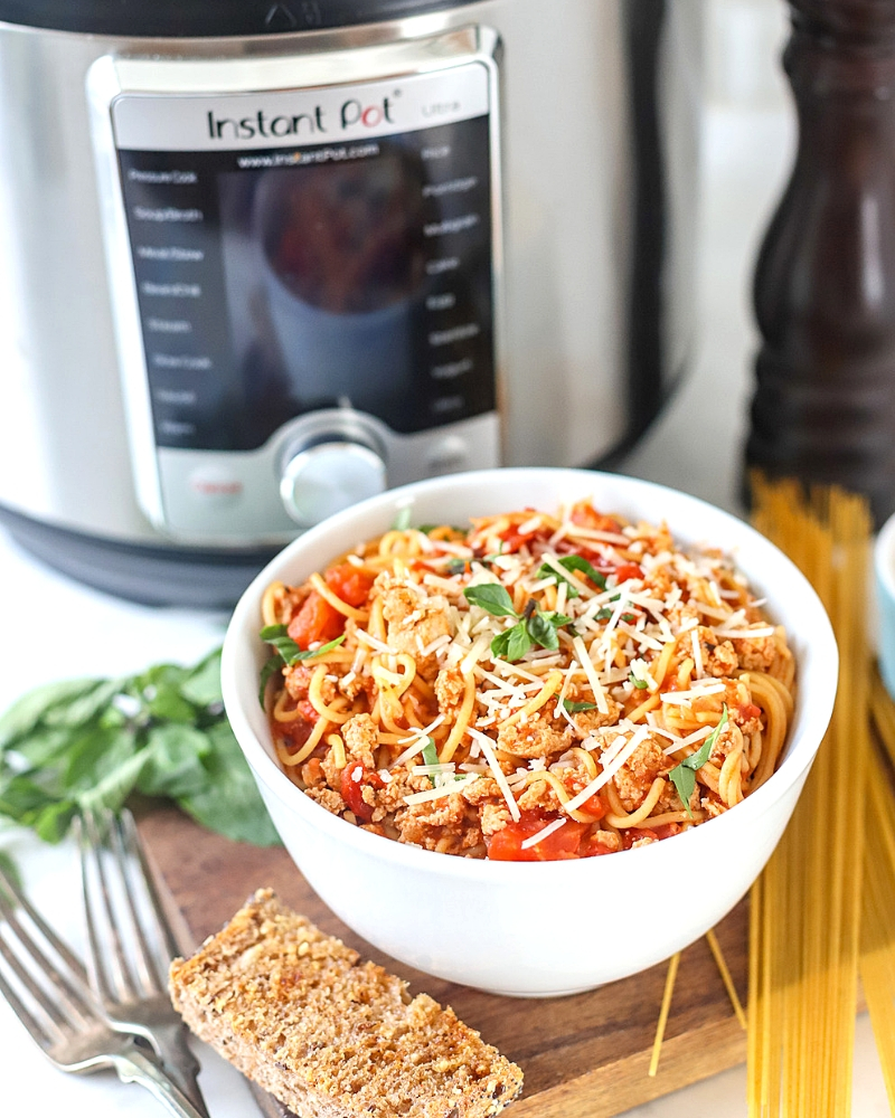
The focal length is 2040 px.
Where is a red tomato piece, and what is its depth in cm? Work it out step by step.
Location: (539, 850)
Opposite edges: (488, 845), (583, 833)
Size in the image = √((583 − 488)² + (845 − 833)²) = 96 px
Physical size ≈ 2.7 cm
Depth = focal length × physical size / size in the image = 2040 × 2.7 / 96 = 57.4 cm
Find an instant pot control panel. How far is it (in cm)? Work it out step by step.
Location: (303, 274)
Opposite edges: (267, 538), (330, 37)
Size in the image = √((330 − 267)² + (538 − 37)²) = 505 px
Physical size ≈ 16.9 cm
Depth = focal length × physical size / size in the image = 2040 × 16.9 / 505 = 68.3 cm
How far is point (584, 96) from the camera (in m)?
0.69
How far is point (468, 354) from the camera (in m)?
0.72
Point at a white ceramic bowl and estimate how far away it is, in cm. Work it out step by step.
Location: (536, 898)
Opposite edges: (312, 884), (831, 634)
Size in the image = √((831 − 312)² + (884 − 634)²) = 576 px
Physical size ≈ 16.2 cm
Depth = focal length × physical size / size in the image = 2040 × 16.2 / 576 = 57.4 cm
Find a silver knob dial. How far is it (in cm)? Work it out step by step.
Location: (329, 479)
Opposite edges: (281, 498), (380, 458)
Size in the image = √((380 − 281)² + (498 − 458)²) = 107 px
Physical size ≈ 3.7 cm
Depth = focal length × physical size / size in the image = 2040 × 3.7 / 107 = 70.5 cm
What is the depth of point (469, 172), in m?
0.68
